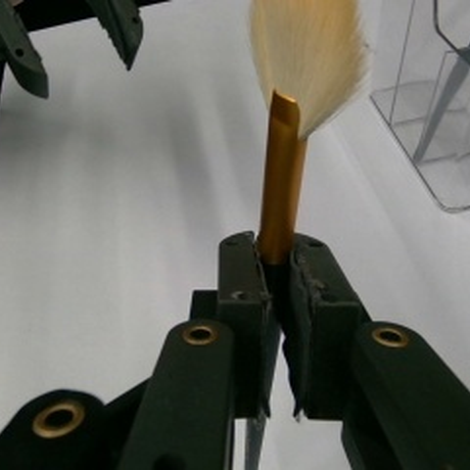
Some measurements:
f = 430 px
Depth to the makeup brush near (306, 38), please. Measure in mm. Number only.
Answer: 78
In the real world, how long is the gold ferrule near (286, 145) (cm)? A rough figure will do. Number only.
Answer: 4
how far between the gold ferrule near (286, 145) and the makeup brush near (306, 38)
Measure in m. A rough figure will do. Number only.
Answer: 0.02
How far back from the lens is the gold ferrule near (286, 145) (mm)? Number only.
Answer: 83
